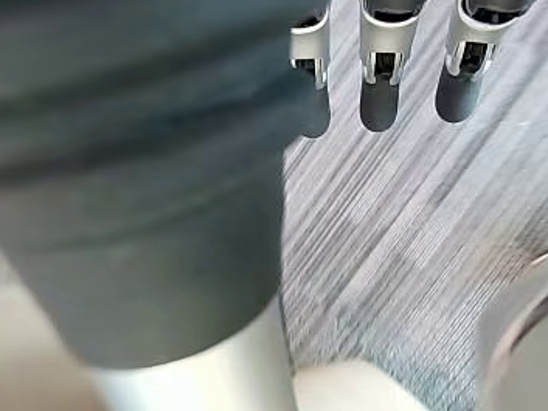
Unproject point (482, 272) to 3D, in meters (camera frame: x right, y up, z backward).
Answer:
(0.226, -0.073, -0.495)

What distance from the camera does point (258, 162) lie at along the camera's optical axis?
0.218 feet

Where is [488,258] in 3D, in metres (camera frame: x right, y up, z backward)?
(0.233, -0.058, -0.493)

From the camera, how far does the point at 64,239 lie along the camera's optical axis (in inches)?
2.39

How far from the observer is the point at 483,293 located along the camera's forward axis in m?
0.492

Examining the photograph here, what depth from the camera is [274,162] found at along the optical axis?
0.070 m

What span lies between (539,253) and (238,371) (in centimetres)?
48.5

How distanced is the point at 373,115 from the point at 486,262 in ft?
1.221

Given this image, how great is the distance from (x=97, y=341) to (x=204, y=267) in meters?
0.018

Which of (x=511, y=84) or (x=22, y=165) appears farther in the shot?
(x=511, y=84)

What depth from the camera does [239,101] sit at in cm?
6.2

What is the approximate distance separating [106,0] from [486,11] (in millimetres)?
112

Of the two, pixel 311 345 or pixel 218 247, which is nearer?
pixel 218 247

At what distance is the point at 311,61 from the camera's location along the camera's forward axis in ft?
0.438

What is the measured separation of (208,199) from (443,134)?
0.518 meters

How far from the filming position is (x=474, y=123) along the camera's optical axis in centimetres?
51.4

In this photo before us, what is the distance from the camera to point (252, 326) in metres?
0.077

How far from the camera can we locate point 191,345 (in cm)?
7.1

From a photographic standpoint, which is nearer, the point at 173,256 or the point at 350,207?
the point at 173,256

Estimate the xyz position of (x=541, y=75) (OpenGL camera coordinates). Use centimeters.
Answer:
(29.8, 14.5, -48.2)
